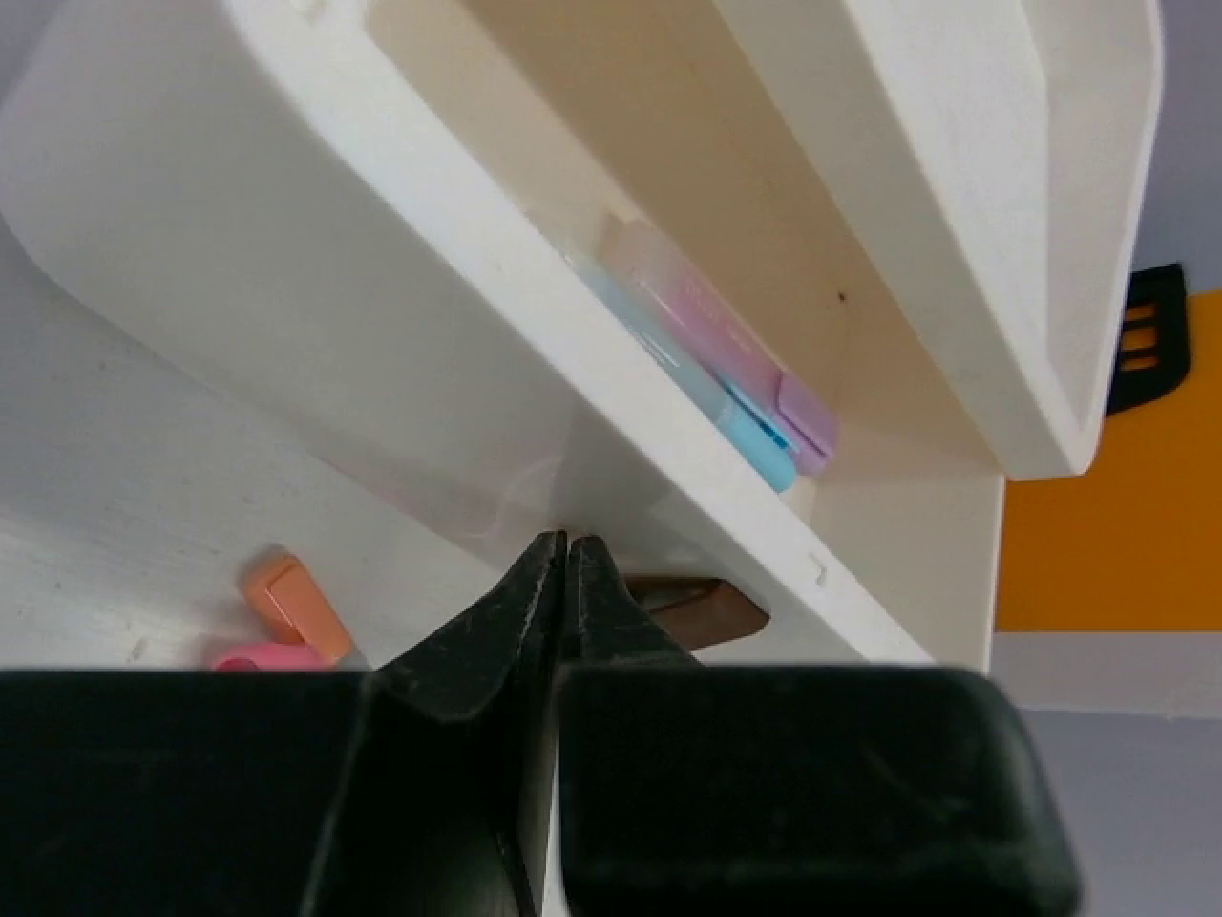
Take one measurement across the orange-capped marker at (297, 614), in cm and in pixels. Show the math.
Physical span ~ 2.2 cm
Edge pixels: (272, 631), (323, 597)
Apparent span = sqrt((323 - 272)**2 + (631 - 597)**2) = 61 px
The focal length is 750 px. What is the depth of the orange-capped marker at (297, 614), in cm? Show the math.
Depth = focal length * physical span / apparent span = 750 * 2.2 / 61 = 27.0 cm
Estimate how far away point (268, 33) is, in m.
0.084
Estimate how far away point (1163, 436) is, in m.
0.354
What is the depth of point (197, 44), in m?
0.085
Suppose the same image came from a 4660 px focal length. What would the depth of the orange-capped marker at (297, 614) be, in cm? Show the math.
Depth = focal length * physical span / apparent span = 4660 * 2.2 / 61 = 168.1 cm
